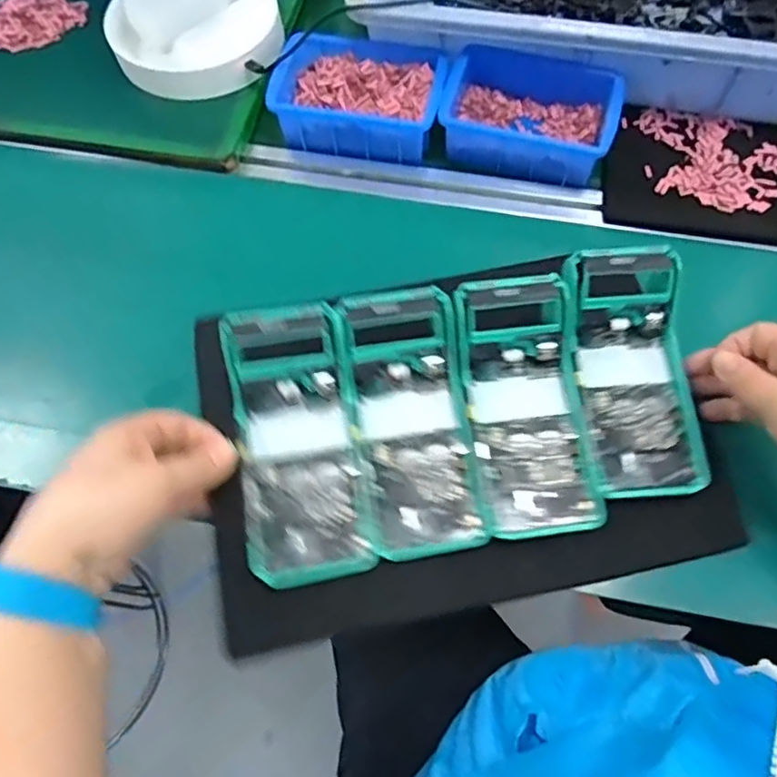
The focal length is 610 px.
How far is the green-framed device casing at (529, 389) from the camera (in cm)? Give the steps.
Endpoints: (502, 278), (549, 536)
True size ≈ 18.4 cm
Size in the image = √((549 - 502)² + (536 - 278)²) = 262 px
Distance = focal length × true size / size in the image = 610 × 18.4 / 262 = 42.8 cm
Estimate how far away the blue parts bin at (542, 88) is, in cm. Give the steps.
Endpoints: (442, 95), (616, 132)
True size ≈ 16.1 cm
Size in the image = √((616 - 442)² + (132 - 95)²) = 178 px
Distance = focal length × true size / size in the image = 610 × 16.1 / 178 = 55.2 cm
